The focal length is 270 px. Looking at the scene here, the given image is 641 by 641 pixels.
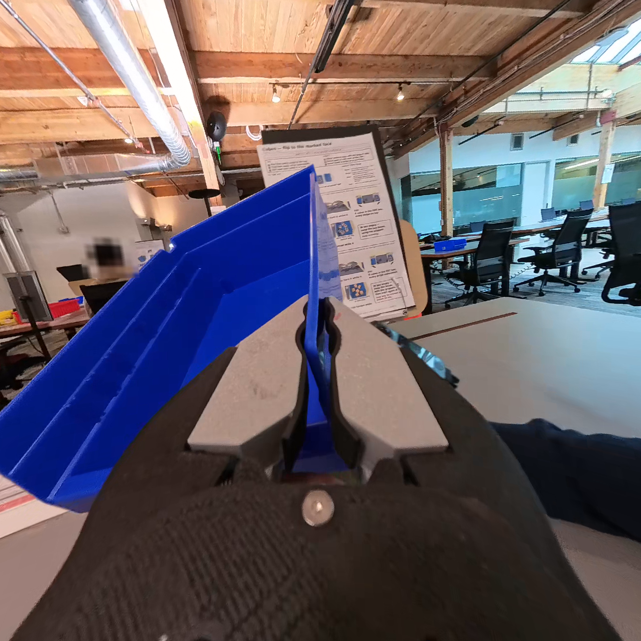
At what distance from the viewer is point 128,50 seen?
211.6 centimetres

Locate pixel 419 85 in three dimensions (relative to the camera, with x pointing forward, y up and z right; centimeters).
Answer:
(467.5, 408.2, 172.1)

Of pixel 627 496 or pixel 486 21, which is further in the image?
pixel 486 21

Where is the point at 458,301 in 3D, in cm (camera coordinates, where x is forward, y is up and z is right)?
(363.4, 25.5, 187.0)

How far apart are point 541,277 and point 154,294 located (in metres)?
4.676

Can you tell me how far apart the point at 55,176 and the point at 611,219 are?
674.2cm

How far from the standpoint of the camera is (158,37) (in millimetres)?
2195

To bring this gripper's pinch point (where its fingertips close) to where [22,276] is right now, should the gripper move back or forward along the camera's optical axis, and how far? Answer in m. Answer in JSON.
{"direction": "forward", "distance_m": 1.469}

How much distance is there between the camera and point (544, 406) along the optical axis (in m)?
0.444

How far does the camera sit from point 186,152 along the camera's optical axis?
418.2 centimetres

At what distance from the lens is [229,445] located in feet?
0.210

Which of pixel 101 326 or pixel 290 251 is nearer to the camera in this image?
pixel 101 326

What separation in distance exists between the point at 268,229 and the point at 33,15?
4.309 m

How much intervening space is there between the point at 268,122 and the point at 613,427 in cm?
575.7

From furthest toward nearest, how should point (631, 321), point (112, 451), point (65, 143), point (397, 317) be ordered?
1. point (65, 143)
2. point (631, 321)
3. point (397, 317)
4. point (112, 451)

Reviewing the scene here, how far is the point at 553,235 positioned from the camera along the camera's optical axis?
3.978 meters

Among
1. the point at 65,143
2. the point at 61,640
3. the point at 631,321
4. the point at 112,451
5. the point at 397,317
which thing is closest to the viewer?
the point at 61,640

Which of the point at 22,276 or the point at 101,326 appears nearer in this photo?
the point at 101,326

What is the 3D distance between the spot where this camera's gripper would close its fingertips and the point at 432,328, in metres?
0.786

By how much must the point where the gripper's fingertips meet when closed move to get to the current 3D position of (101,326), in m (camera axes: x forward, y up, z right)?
(0.073, -0.019, -0.183)

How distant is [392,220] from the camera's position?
64.4 centimetres

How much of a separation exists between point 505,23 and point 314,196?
560.3 centimetres

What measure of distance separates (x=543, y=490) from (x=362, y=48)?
511.2 centimetres

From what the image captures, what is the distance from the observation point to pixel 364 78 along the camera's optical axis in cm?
383.4

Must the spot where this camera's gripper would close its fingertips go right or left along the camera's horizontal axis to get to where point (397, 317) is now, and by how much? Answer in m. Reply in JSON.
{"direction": "right", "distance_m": 0.176}

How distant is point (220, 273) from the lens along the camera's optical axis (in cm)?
36.8

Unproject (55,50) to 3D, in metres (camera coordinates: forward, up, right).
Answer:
(2.889, 2.896, -2.842)
